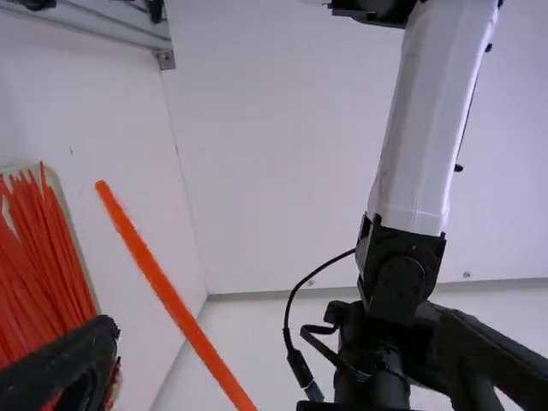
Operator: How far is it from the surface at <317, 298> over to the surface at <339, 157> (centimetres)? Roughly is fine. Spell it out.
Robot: forty centimetres
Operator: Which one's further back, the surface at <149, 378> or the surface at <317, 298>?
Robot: the surface at <317, 298>
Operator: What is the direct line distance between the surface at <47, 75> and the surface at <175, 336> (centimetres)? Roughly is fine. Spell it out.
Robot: fifty-seven centimetres
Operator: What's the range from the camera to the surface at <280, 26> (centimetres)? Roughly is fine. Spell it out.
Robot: seventy-three centimetres
